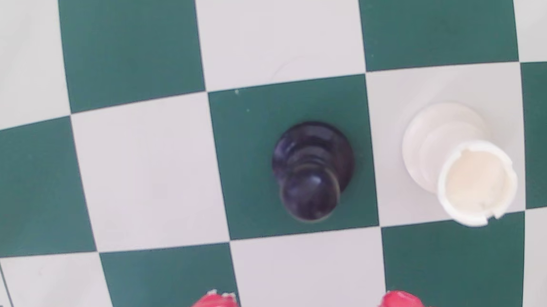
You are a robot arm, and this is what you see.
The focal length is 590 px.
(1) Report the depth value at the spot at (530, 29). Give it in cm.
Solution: approximately 13 cm
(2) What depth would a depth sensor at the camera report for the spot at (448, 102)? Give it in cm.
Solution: approximately 13 cm
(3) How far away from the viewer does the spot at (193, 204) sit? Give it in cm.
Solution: approximately 14 cm
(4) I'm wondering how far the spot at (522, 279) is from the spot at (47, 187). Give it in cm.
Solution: approximately 13 cm
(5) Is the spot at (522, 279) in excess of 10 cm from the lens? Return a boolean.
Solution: true
